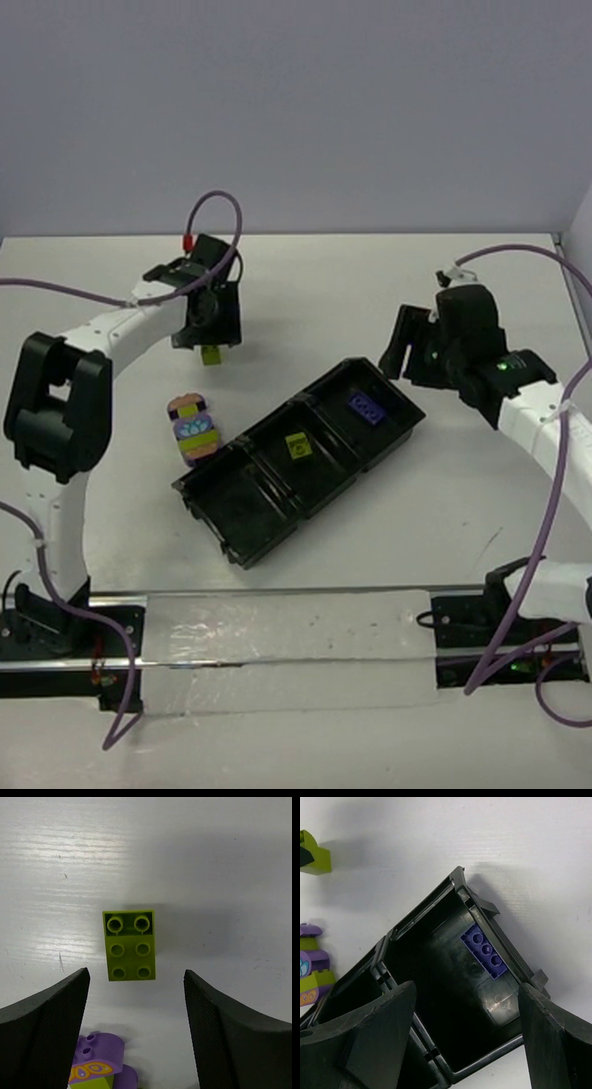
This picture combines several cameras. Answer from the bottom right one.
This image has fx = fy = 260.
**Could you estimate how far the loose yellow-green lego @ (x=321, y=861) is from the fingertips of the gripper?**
0.332 m

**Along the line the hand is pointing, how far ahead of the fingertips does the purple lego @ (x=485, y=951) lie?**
0.111 m

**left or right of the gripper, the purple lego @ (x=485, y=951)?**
Right

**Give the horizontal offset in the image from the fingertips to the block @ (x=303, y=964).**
Left: 0.238 m

